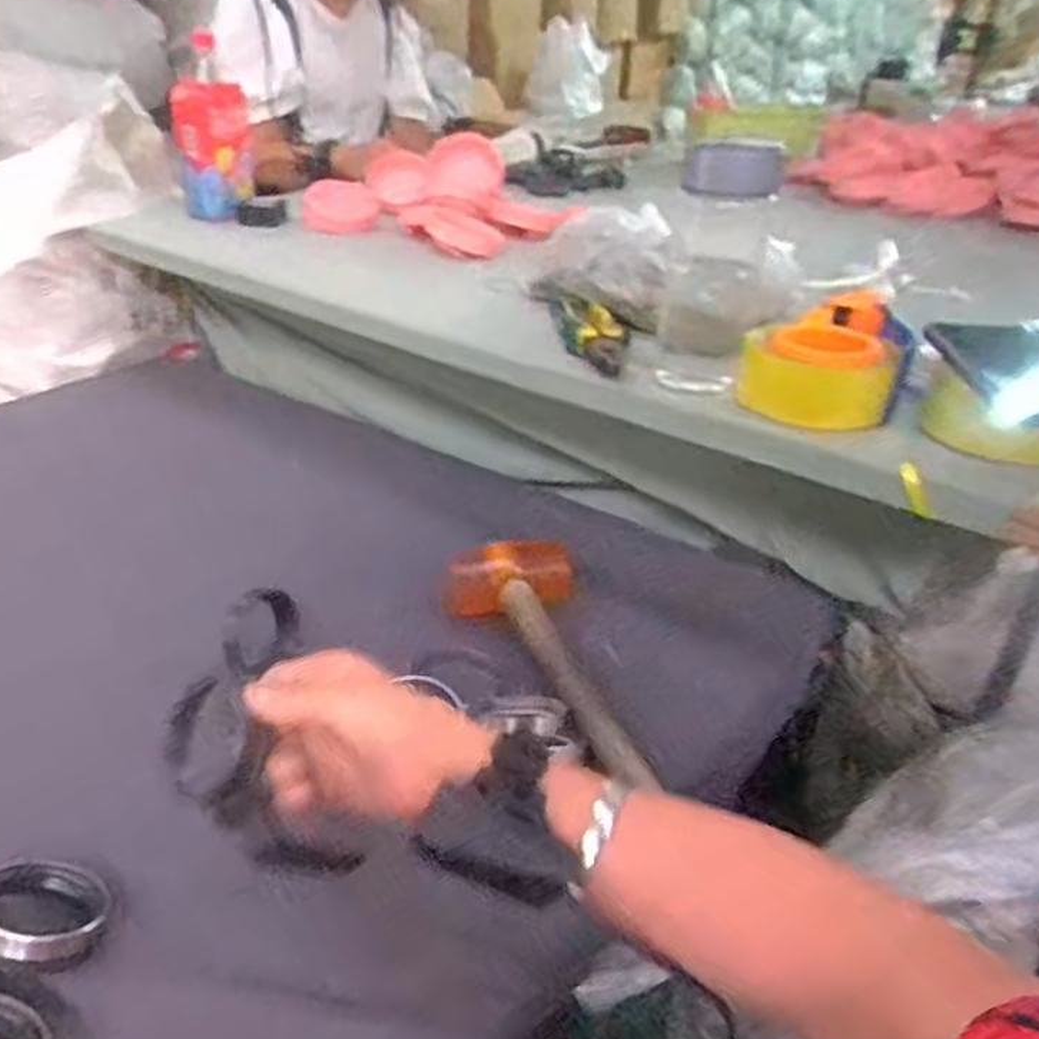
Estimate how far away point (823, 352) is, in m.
0.63
